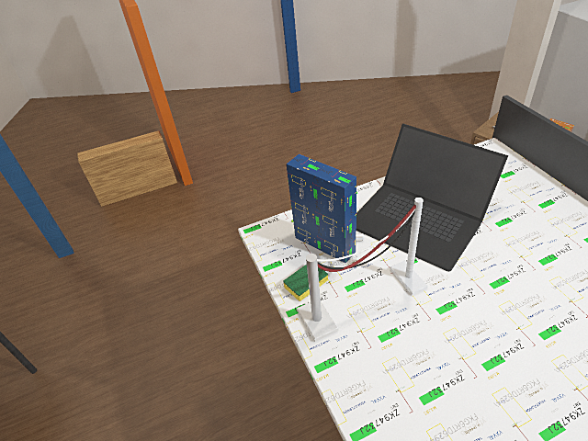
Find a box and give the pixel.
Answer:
(323,206)

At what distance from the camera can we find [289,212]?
1512 millimetres

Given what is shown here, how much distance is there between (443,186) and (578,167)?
448 mm

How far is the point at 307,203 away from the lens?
1.27 metres

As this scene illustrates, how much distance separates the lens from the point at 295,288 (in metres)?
1.24

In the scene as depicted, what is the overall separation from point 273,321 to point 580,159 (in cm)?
156.9

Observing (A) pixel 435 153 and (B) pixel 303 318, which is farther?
(A) pixel 435 153

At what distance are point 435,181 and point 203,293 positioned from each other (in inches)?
60.21

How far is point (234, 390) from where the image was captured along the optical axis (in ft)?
6.80

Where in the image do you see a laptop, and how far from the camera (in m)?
(444, 190), 1.436 m

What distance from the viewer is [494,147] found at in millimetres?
1680

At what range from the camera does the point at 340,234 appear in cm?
125.6

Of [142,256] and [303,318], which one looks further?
[142,256]

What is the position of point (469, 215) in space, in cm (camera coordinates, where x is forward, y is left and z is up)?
(140.1, -56.1, 1.6)

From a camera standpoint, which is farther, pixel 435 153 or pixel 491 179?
pixel 435 153

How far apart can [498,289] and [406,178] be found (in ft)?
1.59

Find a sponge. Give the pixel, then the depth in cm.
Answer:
(300, 282), 125.0 cm

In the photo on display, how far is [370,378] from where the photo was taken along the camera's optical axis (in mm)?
1057

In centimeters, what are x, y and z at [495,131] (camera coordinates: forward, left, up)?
(171.2, -79.2, 34.9)

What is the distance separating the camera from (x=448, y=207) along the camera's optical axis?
1.44 meters
